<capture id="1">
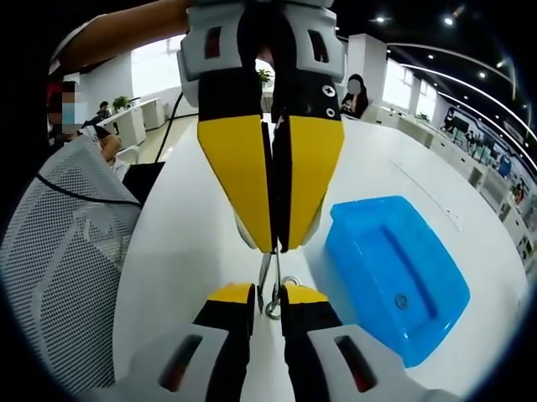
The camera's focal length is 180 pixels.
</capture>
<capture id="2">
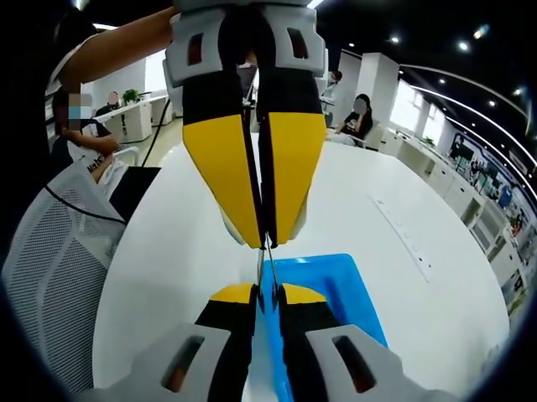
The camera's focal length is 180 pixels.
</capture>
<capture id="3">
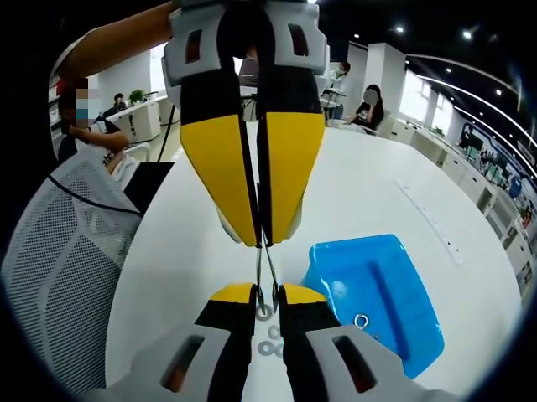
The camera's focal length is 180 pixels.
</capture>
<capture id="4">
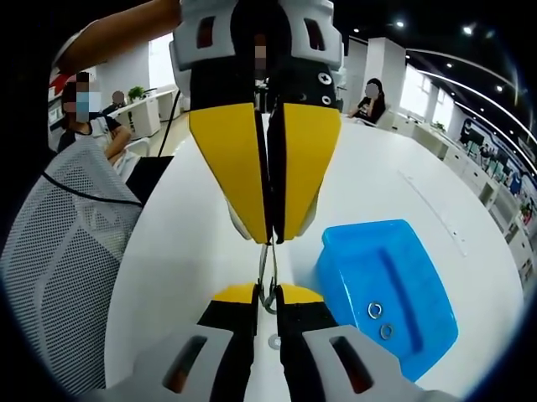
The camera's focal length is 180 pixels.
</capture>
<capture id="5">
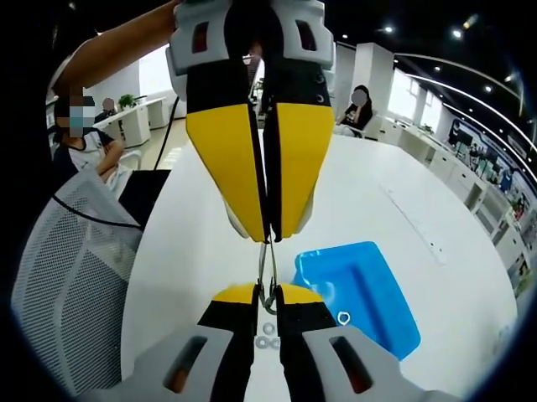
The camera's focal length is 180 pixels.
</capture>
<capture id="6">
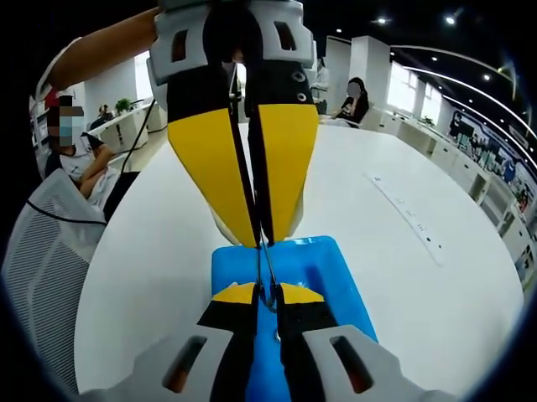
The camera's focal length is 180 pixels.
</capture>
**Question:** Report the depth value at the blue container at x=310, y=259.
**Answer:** 0.190 metres

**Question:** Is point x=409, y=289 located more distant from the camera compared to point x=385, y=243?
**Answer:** no

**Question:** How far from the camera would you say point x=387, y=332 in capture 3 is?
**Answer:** 0.129 metres

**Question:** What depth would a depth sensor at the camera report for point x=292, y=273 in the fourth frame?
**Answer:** 0.178 metres

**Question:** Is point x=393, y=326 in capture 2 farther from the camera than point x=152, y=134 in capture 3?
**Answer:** no

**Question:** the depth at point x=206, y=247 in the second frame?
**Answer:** 0.254 metres

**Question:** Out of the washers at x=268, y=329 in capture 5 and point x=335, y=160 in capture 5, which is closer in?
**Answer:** the washers at x=268, y=329 in capture 5

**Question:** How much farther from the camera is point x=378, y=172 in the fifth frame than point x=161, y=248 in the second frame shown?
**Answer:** 0.284 metres

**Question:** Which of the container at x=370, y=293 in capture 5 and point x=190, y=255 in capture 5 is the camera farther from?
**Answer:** point x=190, y=255 in capture 5

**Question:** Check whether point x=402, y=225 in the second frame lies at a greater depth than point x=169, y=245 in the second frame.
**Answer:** yes

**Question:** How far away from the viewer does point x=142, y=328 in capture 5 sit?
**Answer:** 0.137 metres

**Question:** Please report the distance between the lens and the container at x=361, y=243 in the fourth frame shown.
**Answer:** 0.180 metres

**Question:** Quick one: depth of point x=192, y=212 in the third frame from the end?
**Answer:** 0.235 metres

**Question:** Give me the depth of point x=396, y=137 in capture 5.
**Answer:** 2.279 metres

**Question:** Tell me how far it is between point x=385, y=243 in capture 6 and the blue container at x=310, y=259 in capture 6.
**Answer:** 0.139 metres

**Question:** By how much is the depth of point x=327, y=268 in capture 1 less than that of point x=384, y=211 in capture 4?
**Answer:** 0.091 metres

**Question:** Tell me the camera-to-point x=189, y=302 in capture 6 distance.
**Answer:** 0.158 metres

